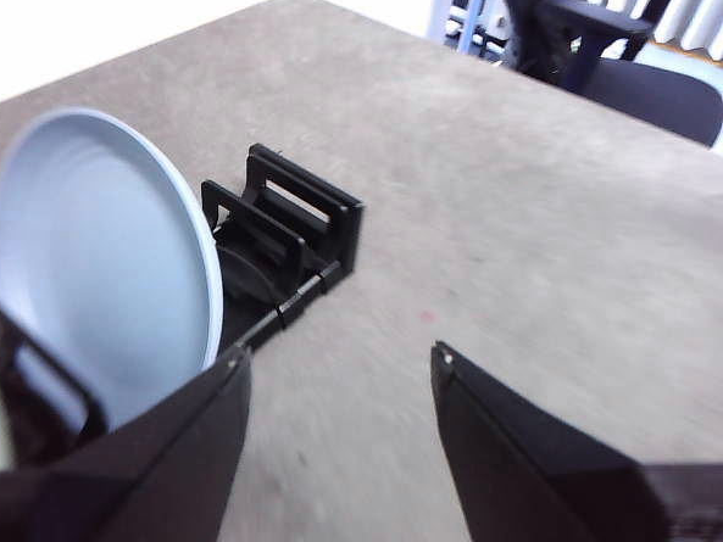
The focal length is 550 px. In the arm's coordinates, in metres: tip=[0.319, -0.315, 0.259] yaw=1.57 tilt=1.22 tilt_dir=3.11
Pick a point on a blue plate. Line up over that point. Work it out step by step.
Blue plate: at (103, 262)
Going straight down, the gripper lands: below the picture
Gap right in the picture ≈ -0.140 m
Gap up in the picture ≈ 0.174 m
Picture right, in the arm's axes = (cos(yaw), sin(yaw)) = (cos(1.57), sin(1.57)) = (0.001, 1.000)
Picture up, in the arm's axes = (-sin(yaw), cos(yaw)) = (-1.000, 0.001)
Move = gap right × picture right + gap up × picture up = -0.140 × (0.001, 1.000) + 0.174 × (-1.000, 0.001) = (-0.174, -0.140) m
New position = tip + move = (0.319, -0.315) + (-0.174, -0.140) = (0.145, -0.455) m
Length of the move = √((-0.174)² + (-0.140)²) = 0.223 m
Lined up before moving (within 0.02 m)? 0.223 ≥ 0.02, so no
